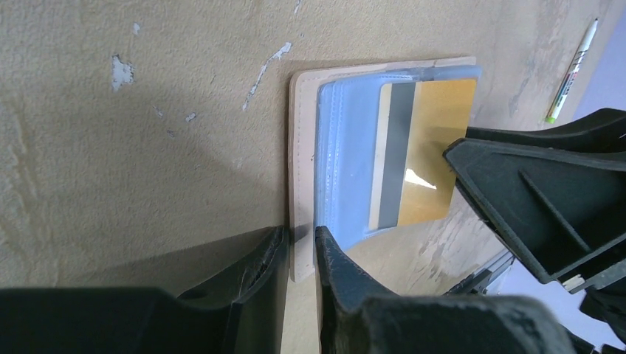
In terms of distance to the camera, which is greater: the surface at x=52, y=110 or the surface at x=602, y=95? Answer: the surface at x=602, y=95
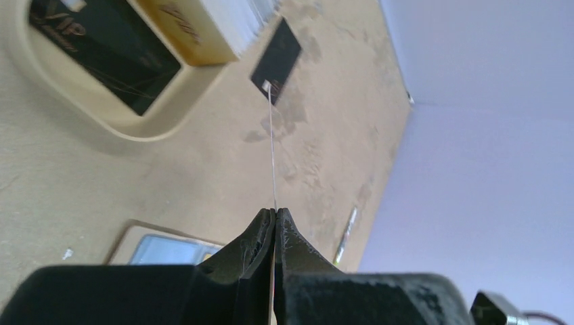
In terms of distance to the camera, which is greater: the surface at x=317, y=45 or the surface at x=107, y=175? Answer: the surface at x=317, y=45
